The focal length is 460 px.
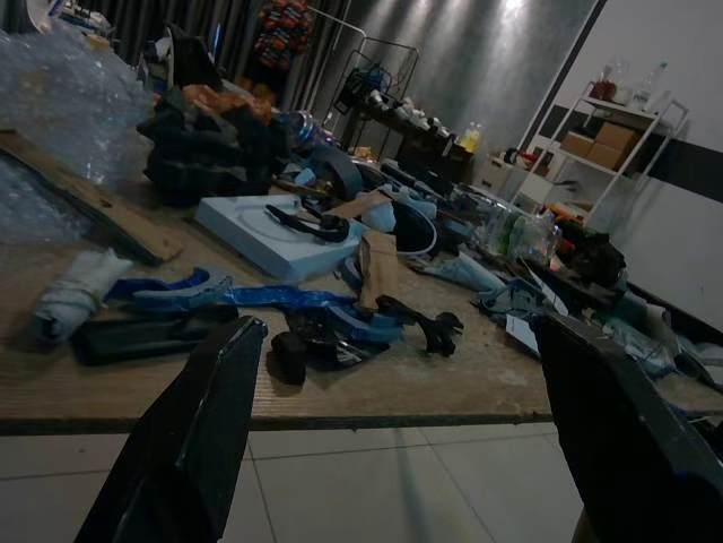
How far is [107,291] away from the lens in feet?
0.82

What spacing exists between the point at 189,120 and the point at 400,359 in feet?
1.00

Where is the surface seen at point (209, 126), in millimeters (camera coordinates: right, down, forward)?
(-152, -137, 439)

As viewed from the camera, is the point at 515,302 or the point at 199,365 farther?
the point at 515,302

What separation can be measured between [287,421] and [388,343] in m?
0.13

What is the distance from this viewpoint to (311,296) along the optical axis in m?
0.35

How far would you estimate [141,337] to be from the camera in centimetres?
24.0

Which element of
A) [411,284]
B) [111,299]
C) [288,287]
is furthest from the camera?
[411,284]

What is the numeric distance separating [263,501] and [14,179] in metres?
0.91

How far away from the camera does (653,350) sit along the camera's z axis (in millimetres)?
541

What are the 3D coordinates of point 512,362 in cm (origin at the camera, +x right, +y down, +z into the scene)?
(12.6, 8.2, 40.2)

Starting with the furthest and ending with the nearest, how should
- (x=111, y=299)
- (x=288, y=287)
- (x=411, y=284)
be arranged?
(x=411, y=284) → (x=288, y=287) → (x=111, y=299)

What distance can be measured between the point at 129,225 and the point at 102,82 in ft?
0.42

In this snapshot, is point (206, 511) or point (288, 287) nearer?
point (206, 511)

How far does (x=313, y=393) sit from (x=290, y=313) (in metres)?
0.08

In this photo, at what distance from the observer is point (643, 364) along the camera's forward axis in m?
0.51

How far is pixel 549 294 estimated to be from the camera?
0.56 meters

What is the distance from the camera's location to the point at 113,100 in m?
0.38

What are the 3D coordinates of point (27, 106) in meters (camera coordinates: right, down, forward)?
(-0.234, -0.111, 0.313)

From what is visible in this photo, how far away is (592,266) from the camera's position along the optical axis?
2.378ft

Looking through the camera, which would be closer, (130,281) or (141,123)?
(130,281)

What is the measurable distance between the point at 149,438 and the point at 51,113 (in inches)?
13.91

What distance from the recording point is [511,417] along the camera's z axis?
32.3cm
